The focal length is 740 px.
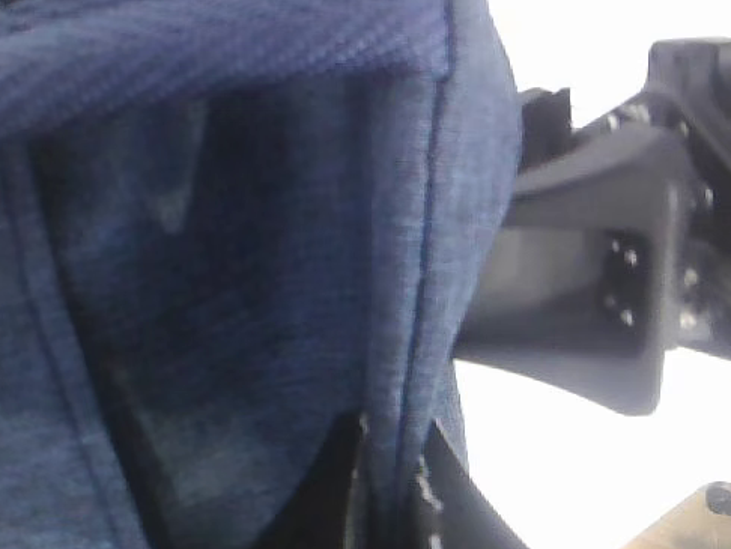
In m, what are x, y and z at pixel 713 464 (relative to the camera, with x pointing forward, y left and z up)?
(0.469, -0.219, -0.119)

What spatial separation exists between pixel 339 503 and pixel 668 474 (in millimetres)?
419

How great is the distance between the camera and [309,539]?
80 millimetres

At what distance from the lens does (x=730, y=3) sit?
0.435 m

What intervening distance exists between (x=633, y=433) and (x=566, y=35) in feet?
0.746

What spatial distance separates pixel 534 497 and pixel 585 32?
0.244 metres

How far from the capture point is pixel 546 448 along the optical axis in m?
0.396

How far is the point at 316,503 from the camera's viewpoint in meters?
0.088

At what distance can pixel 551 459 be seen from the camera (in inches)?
15.71

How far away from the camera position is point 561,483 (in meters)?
0.405

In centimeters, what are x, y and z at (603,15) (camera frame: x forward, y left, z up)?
(38.7, -12.4, 13.5)

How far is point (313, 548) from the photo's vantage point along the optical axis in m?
0.079

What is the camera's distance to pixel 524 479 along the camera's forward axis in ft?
1.280

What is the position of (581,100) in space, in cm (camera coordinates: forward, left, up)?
(38.6, -11.2, 9.1)

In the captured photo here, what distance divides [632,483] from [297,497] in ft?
1.292

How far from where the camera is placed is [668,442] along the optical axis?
0.447 m

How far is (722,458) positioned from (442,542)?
0.457 m
